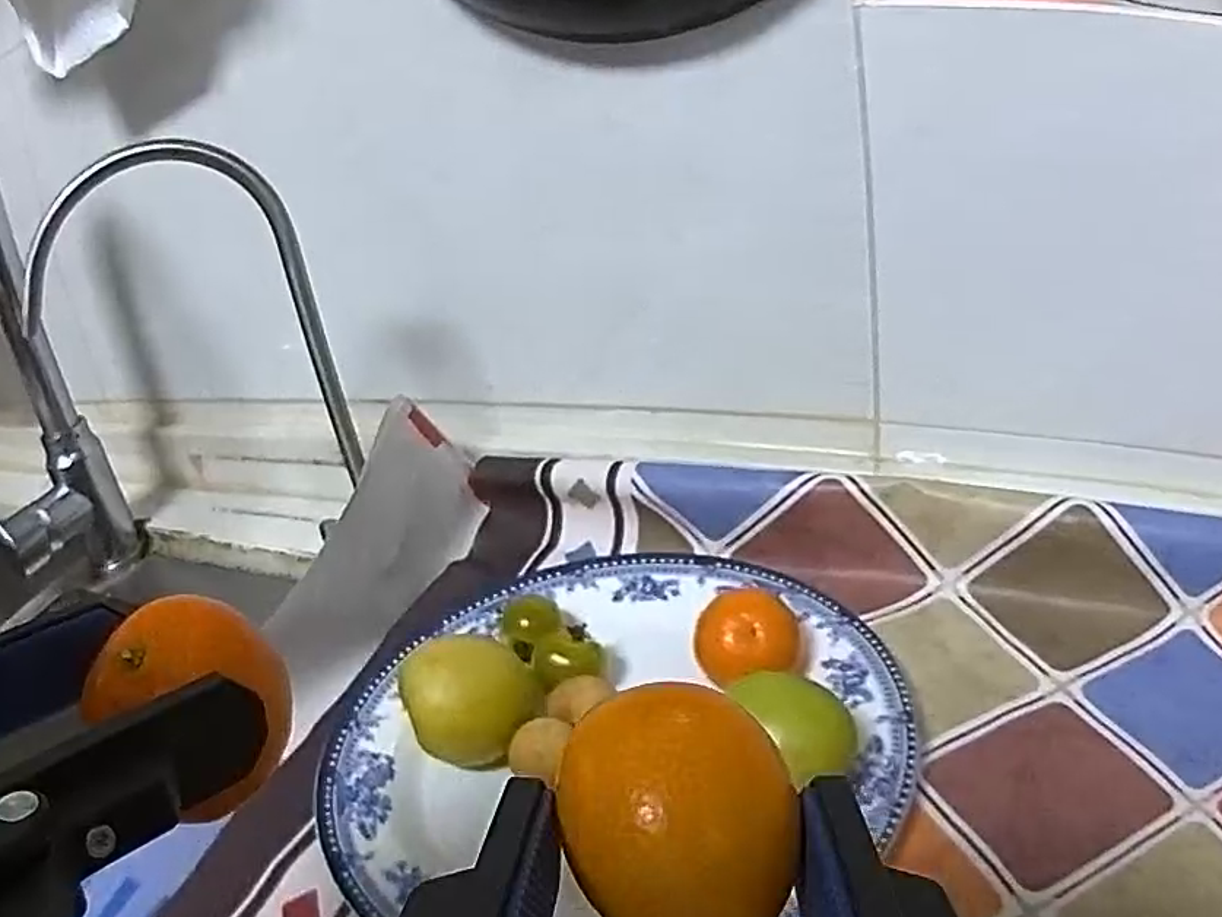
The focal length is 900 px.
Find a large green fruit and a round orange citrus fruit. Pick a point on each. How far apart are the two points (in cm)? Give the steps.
Large green fruit: at (472, 691), depth ≈ 30.6 cm
Round orange citrus fruit: at (748, 632), depth ≈ 32.5 cm
Difference in the image plane ≈ 9.9 cm
Depth difference = 32.5 - 30.6 = 1.9 cm
Straight-line distance = √(difference in the image plane² + depth difference²) = √(9.9² + 1.9²) = 10.1 cm
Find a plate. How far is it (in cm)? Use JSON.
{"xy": [399, 816], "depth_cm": 30.1}
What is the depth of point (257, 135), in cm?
41.7
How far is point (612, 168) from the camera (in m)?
0.368
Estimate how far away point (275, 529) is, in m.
0.517
